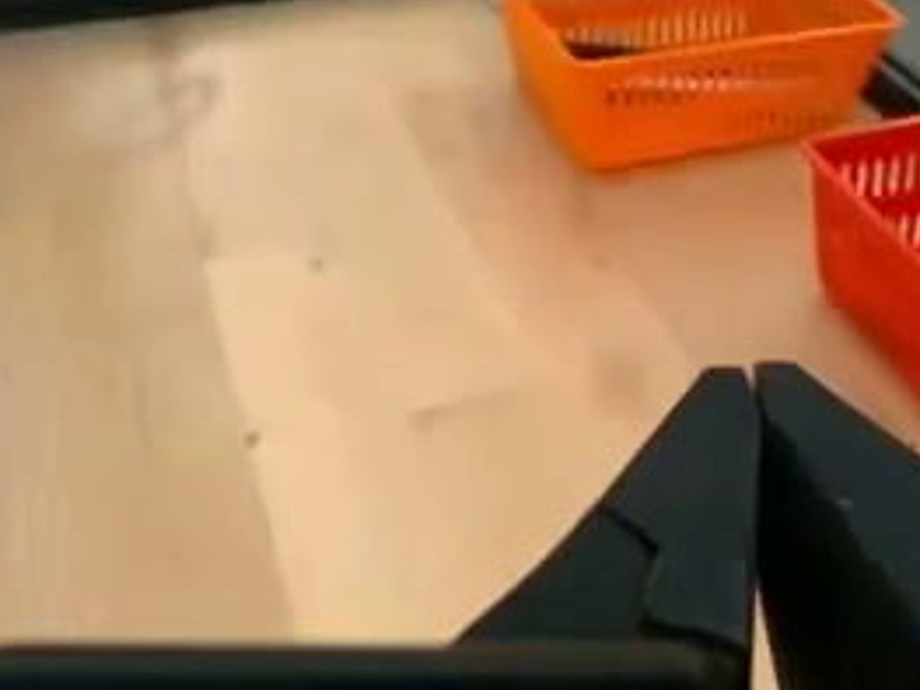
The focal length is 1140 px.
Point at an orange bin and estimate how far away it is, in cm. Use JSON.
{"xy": [704, 19], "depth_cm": 55.7}
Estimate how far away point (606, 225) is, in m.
0.436
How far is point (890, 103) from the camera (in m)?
0.514
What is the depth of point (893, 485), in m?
0.078
